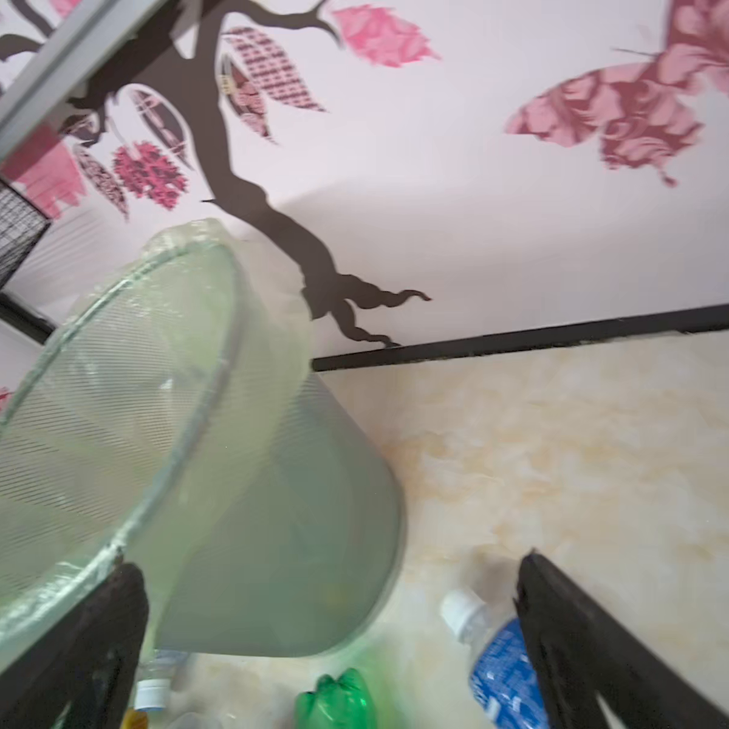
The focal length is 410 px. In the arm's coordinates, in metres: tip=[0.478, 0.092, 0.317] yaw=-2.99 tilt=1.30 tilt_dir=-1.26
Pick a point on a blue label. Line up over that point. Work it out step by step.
Blue label: pixel (502, 681)
Spot straight below the gripper: (524, 700)
Gap right in the image ≈ -0.010 m
Gap up in the image ≈ 0.009 m
Image right, in the arm's axes = (cos(yaw), sin(yaw)) = (cos(-2.99), sin(-2.99)) = (-0.989, -0.151)
Image up, in the arm's axes = (-sin(yaw), cos(yaw)) = (0.151, -0.989)
Move = gap right × image right + gap up × image up = -0.010 × (-0.989, -0.151) + 0.009 × (0.151, -0.989) = (0.011, -0.007) m
Target = tip + move = (0.478, 0.092) + (0.011, -0.007) = (0.489, 0.085) m
Length of the move = √(0.011² + (-0.007)²) = 0.013 m
Lined up before the move (within 0.02 m)? 0.013 < 0.02, so yes
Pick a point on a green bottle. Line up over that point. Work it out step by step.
Green bottle: pixel (332, 707)
Spot straight below the gripper: (524, 700)
Gap right in the image ≈ -0.141 m
Gap up in the image ≈ 0.005 m
Image right, in the arm's axes = (cos(yaw), sin(yaw)) = (cos(-2.99), sin(-2.99)) = (-0.989, -0.151)
Image up, in the arm's axes = (-sin(yaw), cos(yaw)) = (0.151, -0.989)
Move = gap right × image right + gap up × image up = -0.141 × (-0.989, -0.151) + 0.005 × (0.151, -0.989) = (0.140, 0.016) m
Target = tip + move = (0.478, 0.092) + (0.140, 0.016) = (0.618, 0.108) m
Length of the move = √(0.140² + 0.016²) = 0.141 m
Lined up before the move (within 0.02 m)? 0.141 ≥ 0.02, so no
